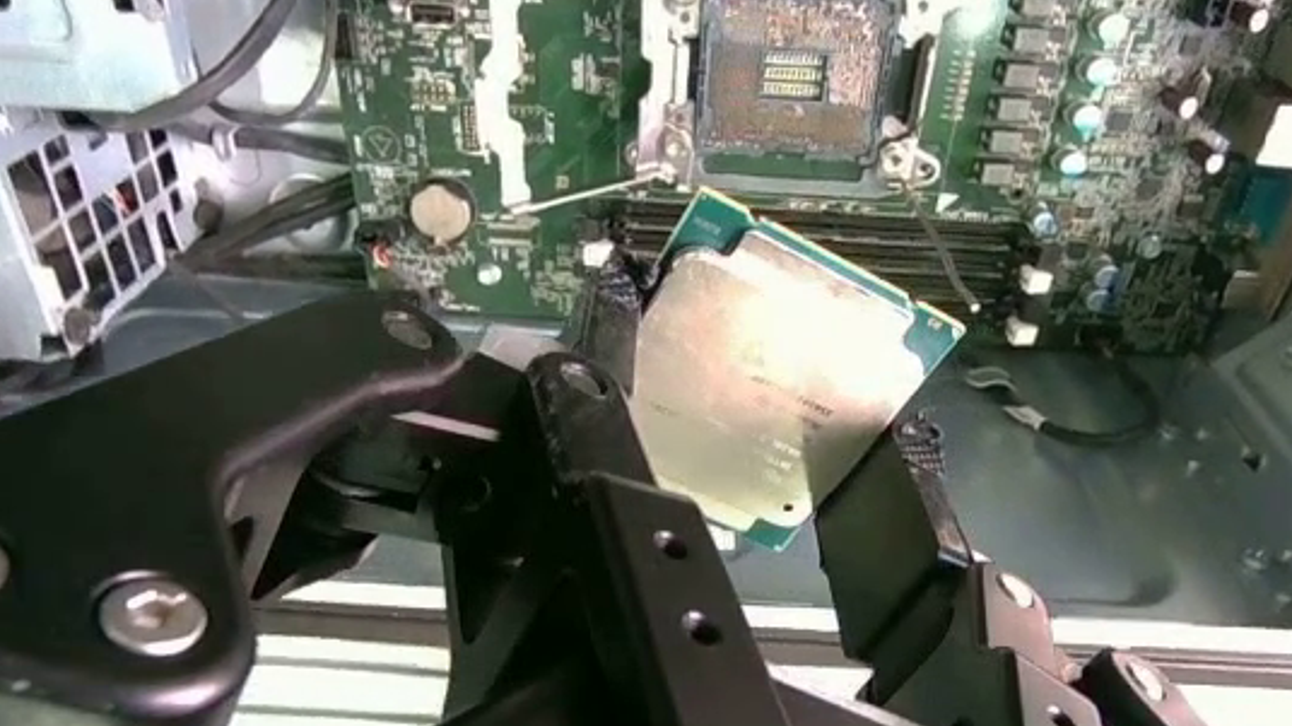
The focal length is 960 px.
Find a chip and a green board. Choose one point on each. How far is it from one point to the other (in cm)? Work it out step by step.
Chip: at (796, 358), depth ≈ 14.2 cm
Green board: at (1073, 143), depth ≈ 30.6 cm
Gap across the image ≈ 13.8 cm
Depth gap = 30.6 - 14.2 = 16.4 cm
Distance = sqrt(gap across the image^2 + depth gap^2) = sqrt(13.8^2 + 16.4^2) = 21.4 cm
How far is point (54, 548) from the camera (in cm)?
6.3
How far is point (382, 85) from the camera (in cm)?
30.1
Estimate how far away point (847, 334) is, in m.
0.14
